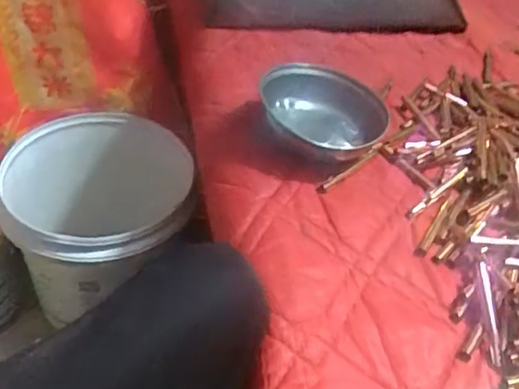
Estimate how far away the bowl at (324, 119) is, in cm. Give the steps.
Endpoints: (263, 112), (389, 112)
Real size ≈ 13.5 cm
Apparent size = 389 − 263 = 126 px
Focal length ≈ 560 px
Depth = focal length × real size / apparent size = 560 × 13.5 / 126 = 60.0 cm
